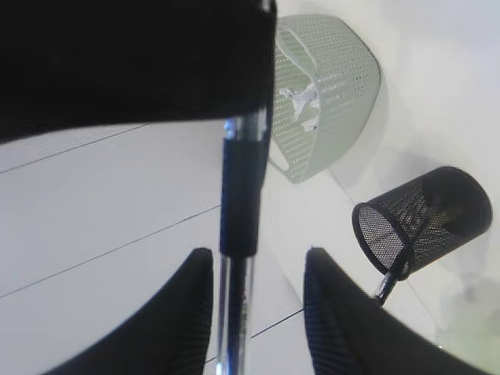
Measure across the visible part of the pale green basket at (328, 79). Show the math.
Actual span ≈ 19.3 cm
Opposite edges: (322, 170), (331, 16)
Span in pixels = √((331 - 322)² + (170 - 16)²) = 154 px
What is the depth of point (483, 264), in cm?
39.9
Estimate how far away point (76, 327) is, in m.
1.002
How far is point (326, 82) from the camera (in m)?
0.394
